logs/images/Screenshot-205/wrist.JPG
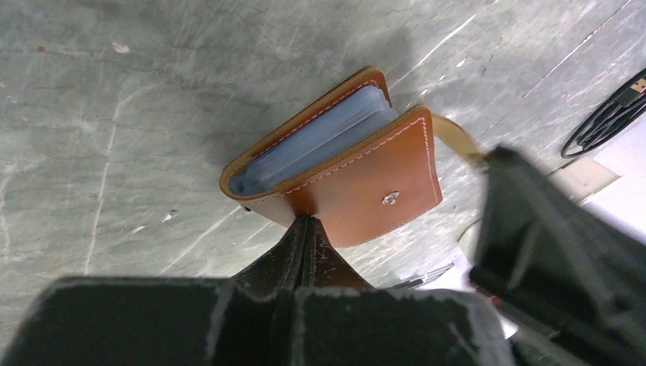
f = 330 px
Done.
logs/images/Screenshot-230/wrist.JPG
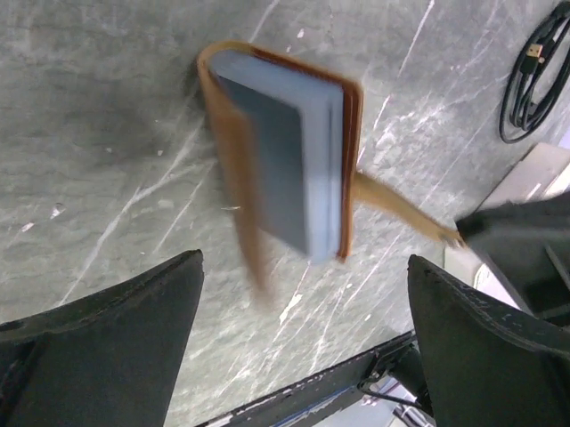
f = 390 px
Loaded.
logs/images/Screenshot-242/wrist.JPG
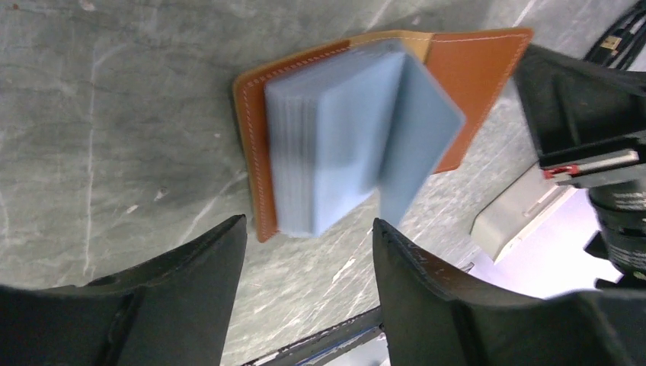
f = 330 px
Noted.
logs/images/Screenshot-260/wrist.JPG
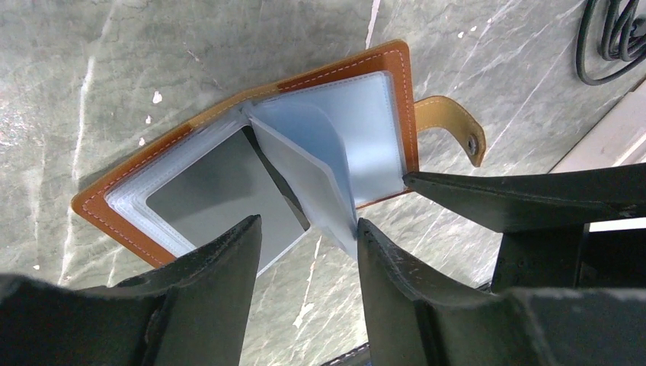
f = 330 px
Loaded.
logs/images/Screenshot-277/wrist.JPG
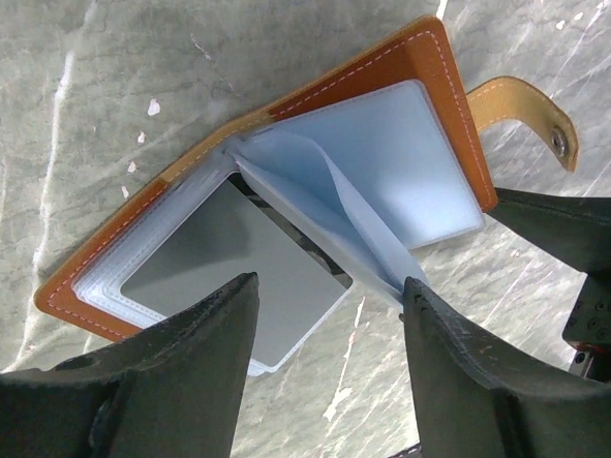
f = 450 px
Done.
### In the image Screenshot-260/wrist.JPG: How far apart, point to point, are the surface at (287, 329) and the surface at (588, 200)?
I'd say 243 mm.

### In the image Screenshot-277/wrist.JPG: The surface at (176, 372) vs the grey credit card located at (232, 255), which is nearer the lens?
Should be the surface at (176, 372).

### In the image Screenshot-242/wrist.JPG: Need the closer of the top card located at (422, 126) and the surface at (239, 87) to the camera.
The surface at (239, 87), I think.

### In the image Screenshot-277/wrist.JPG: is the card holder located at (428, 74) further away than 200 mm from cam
nope

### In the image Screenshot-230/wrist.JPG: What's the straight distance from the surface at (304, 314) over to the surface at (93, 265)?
Around 213 mm.

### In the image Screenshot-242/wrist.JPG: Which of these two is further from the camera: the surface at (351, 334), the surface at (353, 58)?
The farther one is the surface at (351, 334).

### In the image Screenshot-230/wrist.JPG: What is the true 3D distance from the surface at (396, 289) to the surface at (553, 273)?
Close to 339 mm.

